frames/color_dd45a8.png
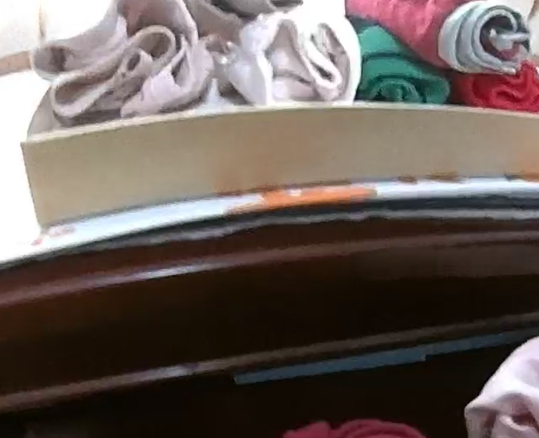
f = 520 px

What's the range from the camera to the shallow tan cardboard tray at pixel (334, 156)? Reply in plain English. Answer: It's roughly 18.0 cm from the lens.
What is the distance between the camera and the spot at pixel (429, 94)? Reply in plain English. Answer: Looks like 30.3 cm.
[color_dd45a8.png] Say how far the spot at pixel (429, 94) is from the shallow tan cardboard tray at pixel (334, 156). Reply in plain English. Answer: Just about 15.4 cm.
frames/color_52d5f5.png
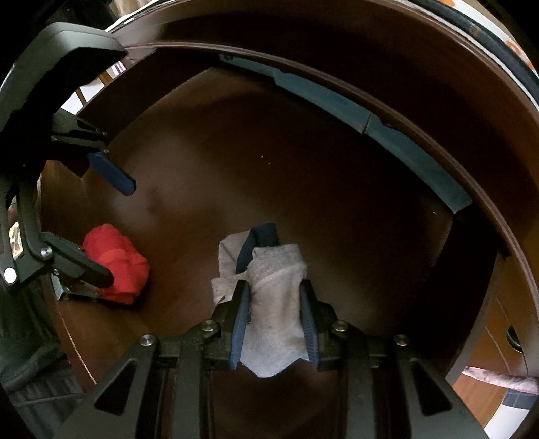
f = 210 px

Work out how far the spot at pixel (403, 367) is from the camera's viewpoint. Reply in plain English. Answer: 4.9 cm from the camera.
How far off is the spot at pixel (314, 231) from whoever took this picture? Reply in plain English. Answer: 17.2 cm or so.
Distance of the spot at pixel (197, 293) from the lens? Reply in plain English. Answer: It's about 16.4 cm away.
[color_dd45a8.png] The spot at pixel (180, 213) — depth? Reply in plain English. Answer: 15.3 cm.
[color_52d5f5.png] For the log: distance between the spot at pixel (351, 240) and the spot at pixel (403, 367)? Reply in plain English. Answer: Estimated: 12.6 cm.
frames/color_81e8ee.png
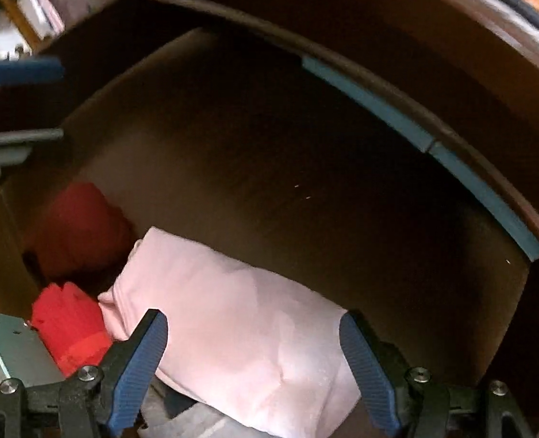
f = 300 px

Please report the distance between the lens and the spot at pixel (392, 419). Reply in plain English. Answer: The camera is 6.0 cm from the spot at pixel (392, 419).
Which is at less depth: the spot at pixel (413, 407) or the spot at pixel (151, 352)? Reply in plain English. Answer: The spot at pixel (413, 407) is closer to the camera.
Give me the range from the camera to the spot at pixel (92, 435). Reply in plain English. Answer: 4.4 cm.
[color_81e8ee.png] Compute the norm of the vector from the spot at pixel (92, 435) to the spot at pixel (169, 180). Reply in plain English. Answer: 16.4 cm or so.
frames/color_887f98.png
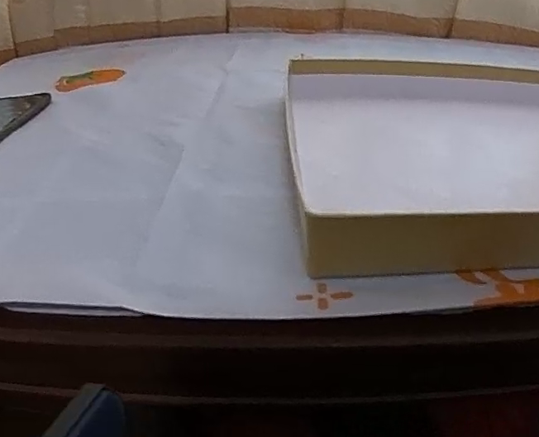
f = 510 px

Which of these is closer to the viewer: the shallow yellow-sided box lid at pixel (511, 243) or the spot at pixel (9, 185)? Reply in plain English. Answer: The shallow yellow-sided box lid at pixel (511, 243) is closer to the camera.
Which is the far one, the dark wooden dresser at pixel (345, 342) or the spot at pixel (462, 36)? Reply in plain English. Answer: The spot at pixel (462, 36) is farther.
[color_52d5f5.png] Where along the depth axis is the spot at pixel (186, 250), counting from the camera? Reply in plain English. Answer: Estimated at 17.7 cm.
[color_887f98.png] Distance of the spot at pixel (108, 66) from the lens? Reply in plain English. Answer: The camera is 53.2 cm from the spot at pixel (108, 66).
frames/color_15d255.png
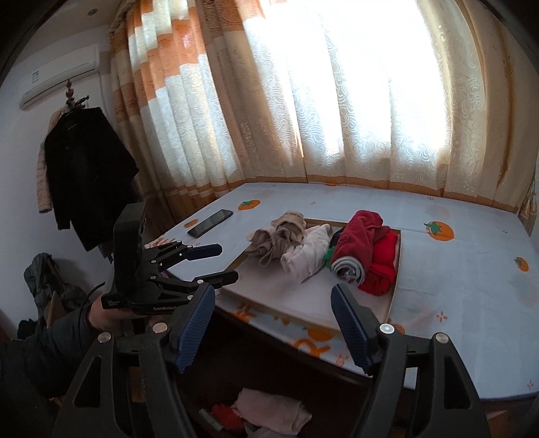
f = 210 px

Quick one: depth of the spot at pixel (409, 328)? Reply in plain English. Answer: About 22.1 cm.
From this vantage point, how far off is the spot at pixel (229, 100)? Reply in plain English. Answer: Looks like 75.8 cm.
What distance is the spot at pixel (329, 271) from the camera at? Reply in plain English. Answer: Somewhere near 36.6 cm.
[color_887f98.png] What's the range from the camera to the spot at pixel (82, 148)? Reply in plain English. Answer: Depth: 32.8 cm.
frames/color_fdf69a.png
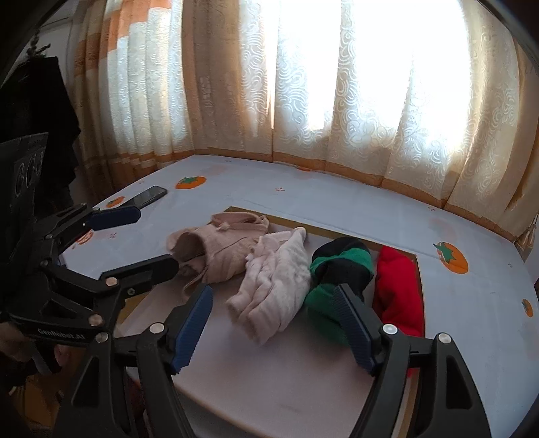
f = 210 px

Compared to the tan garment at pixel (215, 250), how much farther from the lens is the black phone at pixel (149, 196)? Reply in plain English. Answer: 21.0 cm.
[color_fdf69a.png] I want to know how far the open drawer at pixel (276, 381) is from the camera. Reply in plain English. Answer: Approximately 15.7 cm.
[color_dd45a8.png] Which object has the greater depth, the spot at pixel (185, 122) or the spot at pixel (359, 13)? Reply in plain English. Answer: Looks like the spot at pixel (359, 13).
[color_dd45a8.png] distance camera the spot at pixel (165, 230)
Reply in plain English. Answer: I'd estimate 14.7 cm.
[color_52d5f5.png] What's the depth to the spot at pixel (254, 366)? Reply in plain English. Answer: That's 9.9 cm.
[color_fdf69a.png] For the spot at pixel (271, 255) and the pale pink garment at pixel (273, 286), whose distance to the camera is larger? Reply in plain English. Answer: Looks like the spot at pixel (271, 255).
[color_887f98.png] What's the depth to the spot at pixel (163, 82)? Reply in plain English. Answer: Looks like 45.8 cm.
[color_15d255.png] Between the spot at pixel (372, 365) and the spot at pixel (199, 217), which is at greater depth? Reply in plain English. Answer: The spot at pixel (199, 217) is further.
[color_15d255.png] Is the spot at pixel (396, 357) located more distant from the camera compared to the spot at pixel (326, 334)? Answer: No
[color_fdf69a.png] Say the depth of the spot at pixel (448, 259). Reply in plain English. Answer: 26.4 cm, roughly.
